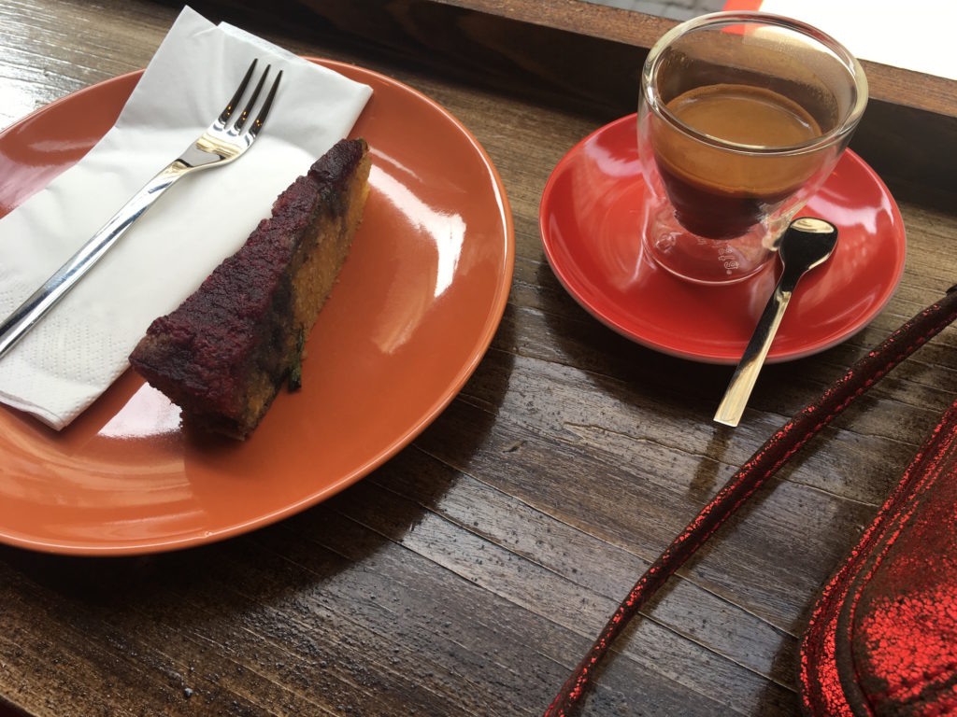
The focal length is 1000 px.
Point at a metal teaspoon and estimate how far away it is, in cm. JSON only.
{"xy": [796, 263], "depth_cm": 33.2}
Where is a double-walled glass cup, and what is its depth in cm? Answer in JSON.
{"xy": [738, 136], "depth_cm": 32.3}
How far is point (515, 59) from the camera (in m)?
0.409
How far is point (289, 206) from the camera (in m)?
0.328
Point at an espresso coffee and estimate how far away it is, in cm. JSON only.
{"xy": [731, 172], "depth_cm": 30.6}
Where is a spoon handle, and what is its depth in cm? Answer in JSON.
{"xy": [756, 352], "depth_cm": 30.9}
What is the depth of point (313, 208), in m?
0.327
